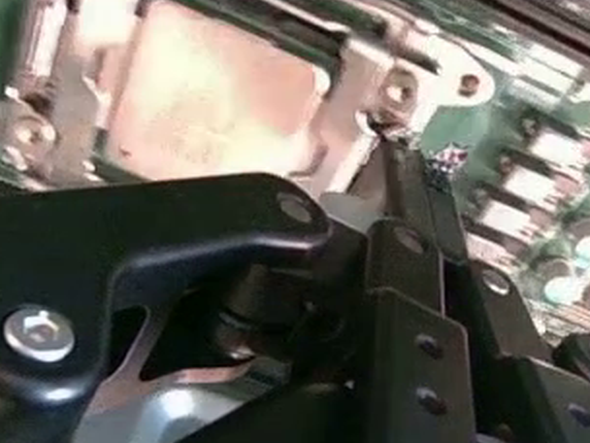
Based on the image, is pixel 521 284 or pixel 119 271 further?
pixel 521 284

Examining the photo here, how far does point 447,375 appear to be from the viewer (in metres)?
0.09

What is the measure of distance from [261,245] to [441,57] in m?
0.07

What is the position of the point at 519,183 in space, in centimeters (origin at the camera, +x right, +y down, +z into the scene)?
(4.9, -0.8, 16.6)

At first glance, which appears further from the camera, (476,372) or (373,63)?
(373,63)

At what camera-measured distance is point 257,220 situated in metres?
0.11

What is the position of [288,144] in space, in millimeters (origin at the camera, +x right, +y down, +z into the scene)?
(-1, -16, 167)

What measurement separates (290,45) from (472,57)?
3.7cm

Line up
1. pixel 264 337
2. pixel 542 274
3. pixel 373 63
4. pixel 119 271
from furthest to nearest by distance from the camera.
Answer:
1. pixel 542 274
2. pixel 373 63
3. pixel 264 337
4. pixel 119 271

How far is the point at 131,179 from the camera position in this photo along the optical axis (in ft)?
0.59

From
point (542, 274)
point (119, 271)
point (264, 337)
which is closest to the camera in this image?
point (119, 271)

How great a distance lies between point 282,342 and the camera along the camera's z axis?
0.11m

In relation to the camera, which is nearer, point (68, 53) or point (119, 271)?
point (119, 271)

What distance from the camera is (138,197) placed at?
0.328 ft

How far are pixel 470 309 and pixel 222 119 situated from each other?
7.4cm

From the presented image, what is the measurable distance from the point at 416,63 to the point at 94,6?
6.5cm

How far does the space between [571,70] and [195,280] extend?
98 mm

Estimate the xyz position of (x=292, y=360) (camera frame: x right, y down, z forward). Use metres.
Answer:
(0.000, 0.020, 0.110)

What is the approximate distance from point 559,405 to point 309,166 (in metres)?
0.09

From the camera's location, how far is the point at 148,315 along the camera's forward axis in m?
0.10

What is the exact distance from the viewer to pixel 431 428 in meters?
0.08

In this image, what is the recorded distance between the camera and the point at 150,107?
16.5 cm

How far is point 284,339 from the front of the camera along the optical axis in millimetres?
111
